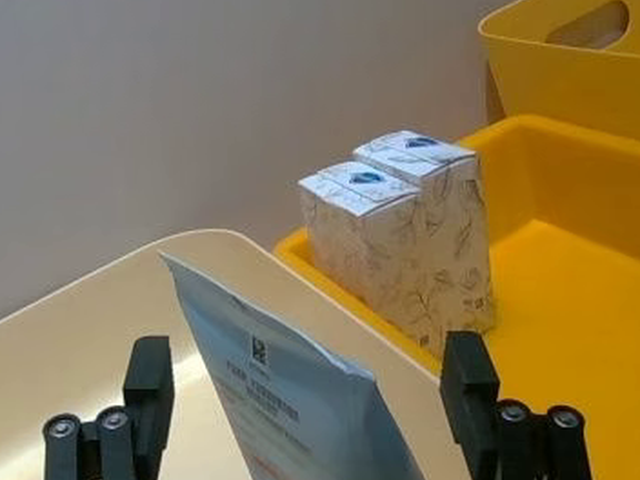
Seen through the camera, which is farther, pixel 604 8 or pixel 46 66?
pixel 604 8

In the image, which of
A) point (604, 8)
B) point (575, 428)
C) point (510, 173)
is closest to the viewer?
point (575, 428)

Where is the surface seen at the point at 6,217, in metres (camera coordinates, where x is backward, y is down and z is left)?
(-0.369, -0.012, 0.166)

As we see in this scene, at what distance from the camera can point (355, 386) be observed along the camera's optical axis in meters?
0.142

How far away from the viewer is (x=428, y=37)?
44.9cm

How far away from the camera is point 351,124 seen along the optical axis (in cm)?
44.5

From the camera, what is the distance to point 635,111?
35.5 centimetres

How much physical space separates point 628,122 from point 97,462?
31.1cm

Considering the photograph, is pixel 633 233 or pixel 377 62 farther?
pixel 377 62

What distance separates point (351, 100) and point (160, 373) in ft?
0.987

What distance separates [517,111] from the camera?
1.452 ft

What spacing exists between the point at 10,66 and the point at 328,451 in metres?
0.279

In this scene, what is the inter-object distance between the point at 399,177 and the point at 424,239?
0.032m

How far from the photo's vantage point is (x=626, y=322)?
0.359 m

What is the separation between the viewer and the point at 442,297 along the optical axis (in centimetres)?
35.0

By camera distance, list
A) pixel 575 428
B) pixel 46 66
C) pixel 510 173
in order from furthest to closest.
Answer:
pixel 510 173 → pixel 46 66 → pixel 575 428

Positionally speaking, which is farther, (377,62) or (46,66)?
(377,62)

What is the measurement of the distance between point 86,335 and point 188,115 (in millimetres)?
138

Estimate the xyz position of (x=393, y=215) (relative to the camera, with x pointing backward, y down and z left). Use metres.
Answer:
(-0.319, -0.011, -0.032)

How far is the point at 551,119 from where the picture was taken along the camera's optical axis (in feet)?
1.360

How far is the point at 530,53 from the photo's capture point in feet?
1.317

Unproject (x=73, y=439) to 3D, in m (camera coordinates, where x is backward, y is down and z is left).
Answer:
(-0.151, 0.043, 0.053)

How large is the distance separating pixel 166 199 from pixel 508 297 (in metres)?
0.199
